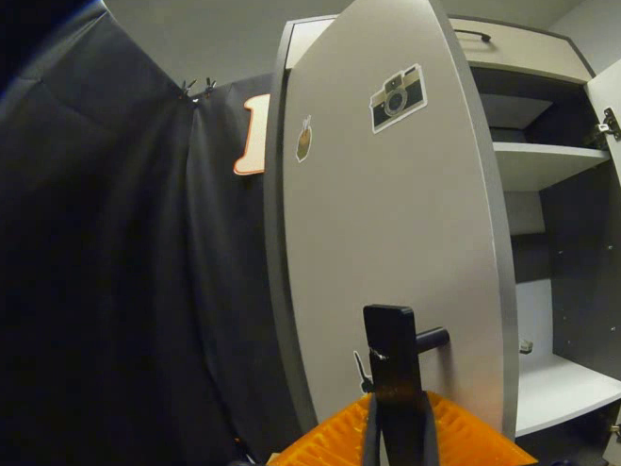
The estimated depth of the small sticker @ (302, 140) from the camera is 30cm.
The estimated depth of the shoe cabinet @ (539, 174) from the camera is 41cm.
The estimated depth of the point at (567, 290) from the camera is 44cm.
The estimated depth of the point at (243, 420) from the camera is 75cm.
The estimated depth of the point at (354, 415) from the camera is 10cm.
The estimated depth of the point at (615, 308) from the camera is 28cm.
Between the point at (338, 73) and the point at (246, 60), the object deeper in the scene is the point at (246, 60).
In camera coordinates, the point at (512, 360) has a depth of 9cm.
